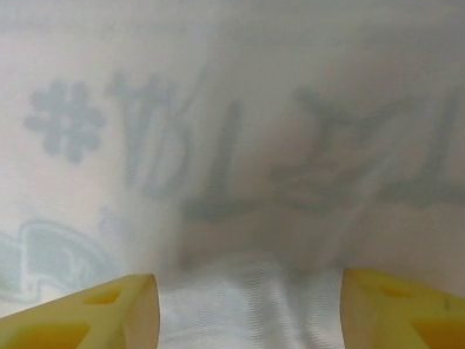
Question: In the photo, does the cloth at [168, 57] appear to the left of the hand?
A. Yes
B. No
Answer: A.

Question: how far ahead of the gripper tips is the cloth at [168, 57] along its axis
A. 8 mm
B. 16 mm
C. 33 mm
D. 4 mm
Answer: C.

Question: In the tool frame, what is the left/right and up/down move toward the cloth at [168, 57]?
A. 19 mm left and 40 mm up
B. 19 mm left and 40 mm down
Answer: A.

